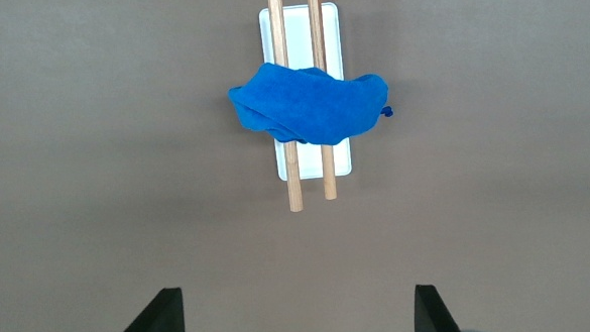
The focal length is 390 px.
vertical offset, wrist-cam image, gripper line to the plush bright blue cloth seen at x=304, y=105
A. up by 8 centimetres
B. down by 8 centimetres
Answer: A
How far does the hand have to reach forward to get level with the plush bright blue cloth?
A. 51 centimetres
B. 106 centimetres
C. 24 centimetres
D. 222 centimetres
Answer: C
